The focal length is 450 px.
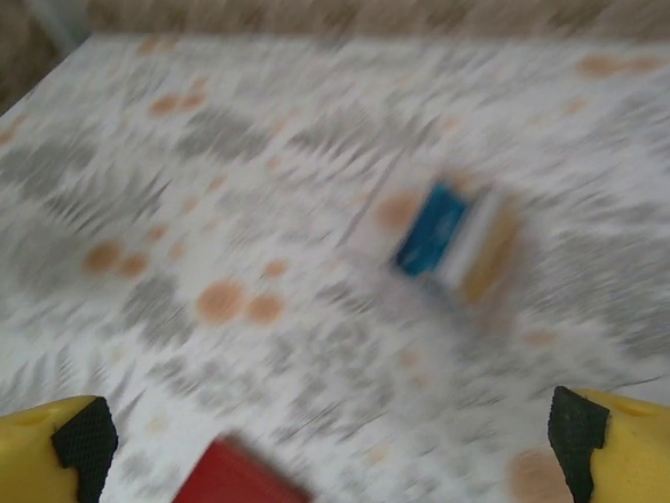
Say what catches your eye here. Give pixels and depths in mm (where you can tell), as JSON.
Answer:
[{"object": "clear box", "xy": [460, 244]}, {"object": "blue cards", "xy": [426, 230], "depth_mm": 305}, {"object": "red wallet", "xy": [241, 494], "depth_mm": 275}]

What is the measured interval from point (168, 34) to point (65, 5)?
200mm

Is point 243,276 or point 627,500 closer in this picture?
point 627,500

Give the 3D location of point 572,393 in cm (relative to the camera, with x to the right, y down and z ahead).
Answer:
(4.6, 2.8, 8.8)

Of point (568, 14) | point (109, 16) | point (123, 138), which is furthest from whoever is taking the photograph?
point (109, 16)

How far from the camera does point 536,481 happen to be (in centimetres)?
25.9

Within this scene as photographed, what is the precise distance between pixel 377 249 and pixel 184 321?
0.170 metres

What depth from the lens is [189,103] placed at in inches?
22.02

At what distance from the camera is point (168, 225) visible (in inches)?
17.25

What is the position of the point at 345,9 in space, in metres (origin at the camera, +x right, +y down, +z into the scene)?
(0.013, -0.314, 0.573)

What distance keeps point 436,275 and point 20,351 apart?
0.361 m

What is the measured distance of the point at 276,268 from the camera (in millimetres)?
382

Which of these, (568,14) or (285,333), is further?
(568,14)

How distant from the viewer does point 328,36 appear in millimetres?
587

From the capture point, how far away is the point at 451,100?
0.464 metres

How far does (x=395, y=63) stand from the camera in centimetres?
52.2

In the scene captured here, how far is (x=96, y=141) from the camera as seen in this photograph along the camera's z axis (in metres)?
0.550

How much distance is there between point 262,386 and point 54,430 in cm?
25.7
